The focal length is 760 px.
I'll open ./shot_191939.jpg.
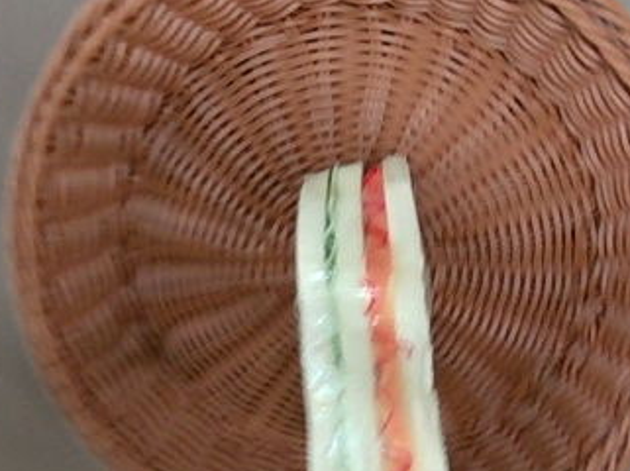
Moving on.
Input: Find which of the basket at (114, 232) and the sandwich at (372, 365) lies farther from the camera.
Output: The basket is more distant.
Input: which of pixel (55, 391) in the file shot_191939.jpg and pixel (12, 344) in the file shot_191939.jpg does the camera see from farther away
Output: It would be pixel (12, 344) in the file shot_191939.jpg.
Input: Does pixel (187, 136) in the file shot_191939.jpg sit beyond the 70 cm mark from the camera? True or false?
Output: False.
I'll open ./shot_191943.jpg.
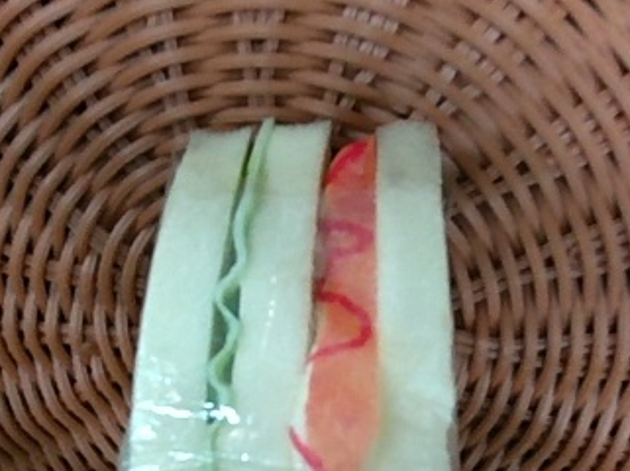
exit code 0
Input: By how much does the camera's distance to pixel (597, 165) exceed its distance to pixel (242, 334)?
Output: I'd say 3.4 cm.
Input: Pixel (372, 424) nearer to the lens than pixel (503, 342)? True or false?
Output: True.
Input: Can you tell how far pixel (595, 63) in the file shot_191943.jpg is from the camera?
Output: Estimated at 14.7 cm.
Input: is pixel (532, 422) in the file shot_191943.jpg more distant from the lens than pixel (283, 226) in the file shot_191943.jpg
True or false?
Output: True.
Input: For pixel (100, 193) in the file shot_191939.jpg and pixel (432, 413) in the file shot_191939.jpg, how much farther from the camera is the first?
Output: It's 7.6 cm farther away.
